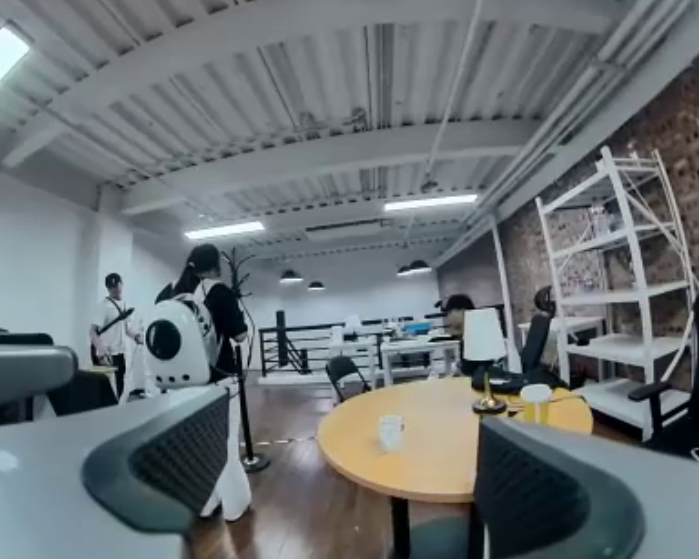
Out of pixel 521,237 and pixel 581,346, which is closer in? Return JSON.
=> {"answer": "pixel 581,346"}
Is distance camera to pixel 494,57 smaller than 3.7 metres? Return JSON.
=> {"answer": true}
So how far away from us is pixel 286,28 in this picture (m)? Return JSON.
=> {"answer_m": 1.10}
